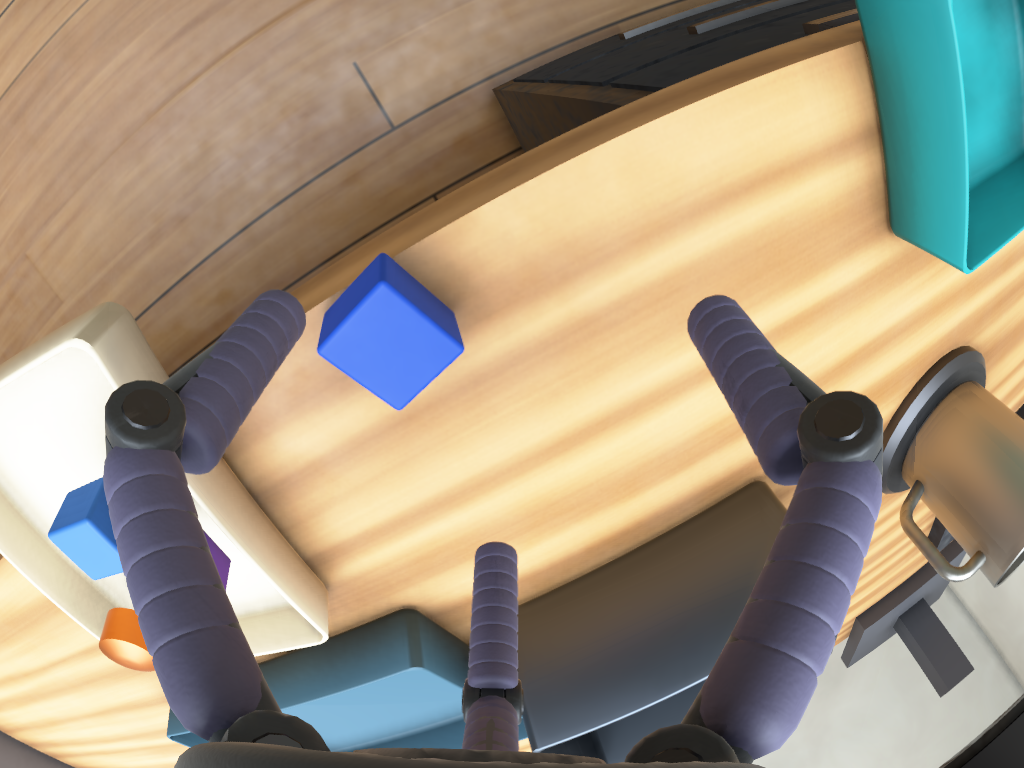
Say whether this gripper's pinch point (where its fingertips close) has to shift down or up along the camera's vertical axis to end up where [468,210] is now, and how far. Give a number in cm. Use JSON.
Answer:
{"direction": "up", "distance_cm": 6.9}

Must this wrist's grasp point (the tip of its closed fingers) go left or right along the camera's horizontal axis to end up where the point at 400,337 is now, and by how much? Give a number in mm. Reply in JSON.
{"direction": "left", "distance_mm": 32}

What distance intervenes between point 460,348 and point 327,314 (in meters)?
0.051

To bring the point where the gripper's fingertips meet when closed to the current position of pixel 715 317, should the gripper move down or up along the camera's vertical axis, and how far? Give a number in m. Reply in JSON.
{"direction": "up", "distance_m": 0.021}

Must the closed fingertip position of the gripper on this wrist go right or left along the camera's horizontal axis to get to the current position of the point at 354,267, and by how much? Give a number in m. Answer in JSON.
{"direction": "left", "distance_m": 0.057}

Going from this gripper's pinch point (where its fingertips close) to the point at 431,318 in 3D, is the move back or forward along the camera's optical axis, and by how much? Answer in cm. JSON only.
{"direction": "forward", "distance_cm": 3.4}

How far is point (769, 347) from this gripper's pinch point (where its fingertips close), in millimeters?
68

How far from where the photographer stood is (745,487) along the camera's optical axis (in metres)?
0.301

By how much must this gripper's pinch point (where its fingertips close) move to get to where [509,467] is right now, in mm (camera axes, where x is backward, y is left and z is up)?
(-116, -3, -33)

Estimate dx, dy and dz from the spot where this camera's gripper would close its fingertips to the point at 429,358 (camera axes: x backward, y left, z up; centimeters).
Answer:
(-4.0, 2.3, 1.6)

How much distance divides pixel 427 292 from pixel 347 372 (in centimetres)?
4.2

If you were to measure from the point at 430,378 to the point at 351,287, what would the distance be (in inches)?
1.70

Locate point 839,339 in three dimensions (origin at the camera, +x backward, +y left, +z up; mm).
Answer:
(-254, -188, 26)

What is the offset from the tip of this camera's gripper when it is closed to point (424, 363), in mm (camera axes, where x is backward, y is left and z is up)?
(-40, 25, 14)

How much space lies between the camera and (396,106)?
76.7cm

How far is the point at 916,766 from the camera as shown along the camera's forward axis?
3.572 feet

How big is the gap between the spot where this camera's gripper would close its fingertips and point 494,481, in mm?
126

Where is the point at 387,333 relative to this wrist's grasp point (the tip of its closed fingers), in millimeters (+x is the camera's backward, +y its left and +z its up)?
(-31, 36, 23)

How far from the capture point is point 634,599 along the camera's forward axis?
0.282 meters

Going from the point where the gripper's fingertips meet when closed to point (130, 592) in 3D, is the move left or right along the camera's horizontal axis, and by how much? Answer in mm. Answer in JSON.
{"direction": "left", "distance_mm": 46}
